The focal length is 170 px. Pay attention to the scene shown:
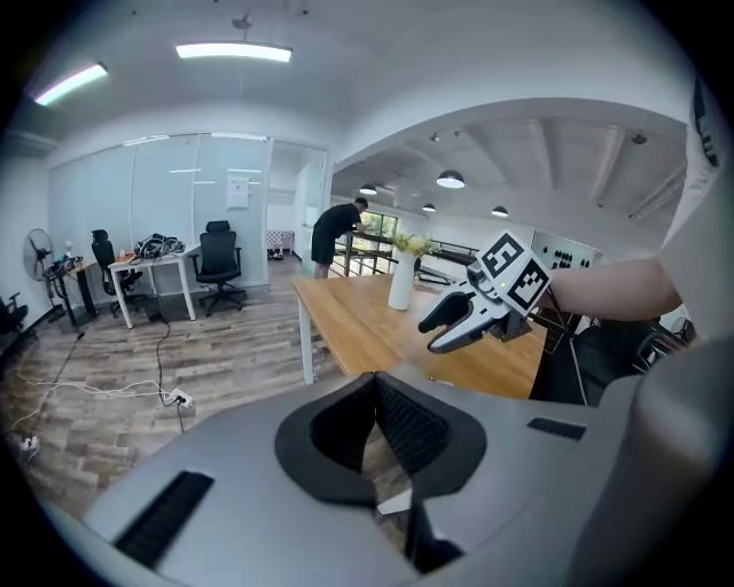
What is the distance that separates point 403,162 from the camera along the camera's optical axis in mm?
4910

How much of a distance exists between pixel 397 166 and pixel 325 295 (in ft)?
20.911

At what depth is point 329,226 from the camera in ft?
7.208

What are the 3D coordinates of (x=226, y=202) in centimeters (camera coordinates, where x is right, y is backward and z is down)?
(-214.2, -197.7, -133.9)

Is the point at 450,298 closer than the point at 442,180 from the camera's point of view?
Yes

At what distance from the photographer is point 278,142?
2083 mm

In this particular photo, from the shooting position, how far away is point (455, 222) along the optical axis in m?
6.914

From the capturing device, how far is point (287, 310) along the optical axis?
215.8cm

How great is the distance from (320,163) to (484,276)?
140.81 inches

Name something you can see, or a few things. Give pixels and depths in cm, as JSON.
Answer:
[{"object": "person", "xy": [329, 226], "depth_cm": 219.7}]

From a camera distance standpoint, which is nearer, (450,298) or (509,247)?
(509,247)

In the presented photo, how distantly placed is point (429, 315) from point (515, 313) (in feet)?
0.428

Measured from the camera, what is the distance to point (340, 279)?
1.042m

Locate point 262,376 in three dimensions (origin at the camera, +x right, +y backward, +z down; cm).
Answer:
(-83.2, -113.1, 65.5)

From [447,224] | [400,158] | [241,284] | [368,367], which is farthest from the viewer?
[447,224]

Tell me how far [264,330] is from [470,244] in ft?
25.360

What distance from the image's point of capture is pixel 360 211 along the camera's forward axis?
2384 millimetres

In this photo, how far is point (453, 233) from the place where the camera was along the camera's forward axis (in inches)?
280.72
